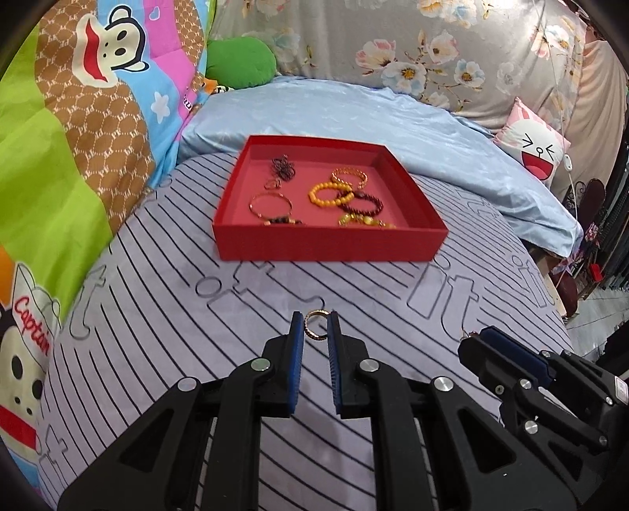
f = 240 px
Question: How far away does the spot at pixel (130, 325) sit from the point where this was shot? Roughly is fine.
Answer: 17 cm

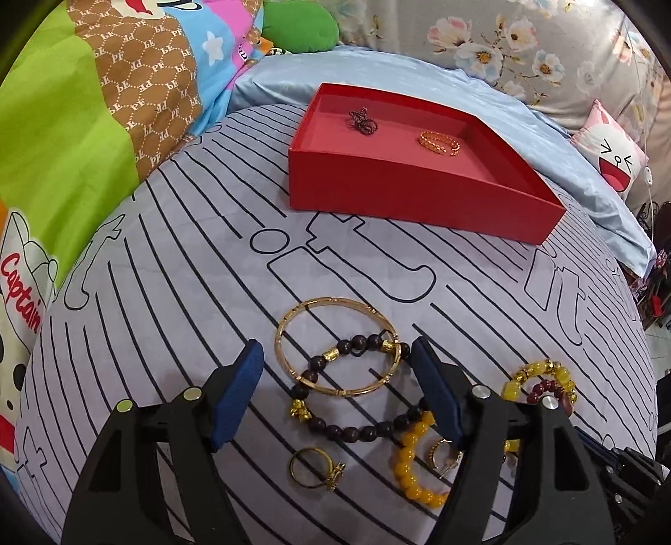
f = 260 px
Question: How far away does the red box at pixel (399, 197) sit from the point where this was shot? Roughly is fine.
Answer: 17 cm

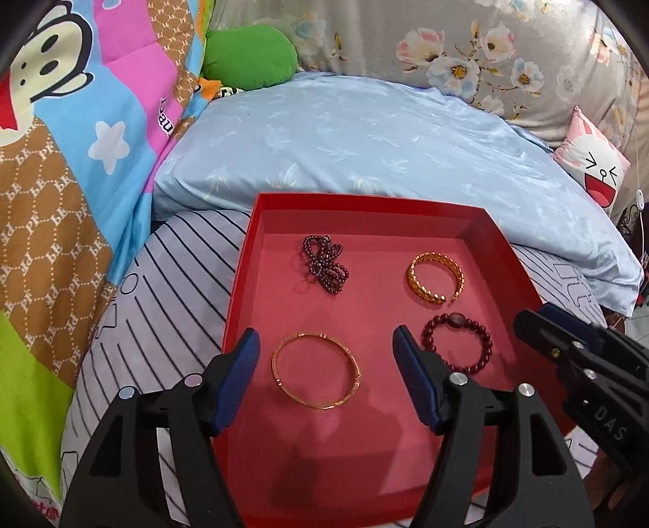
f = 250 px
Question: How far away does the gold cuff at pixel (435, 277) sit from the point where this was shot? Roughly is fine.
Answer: 22 cm

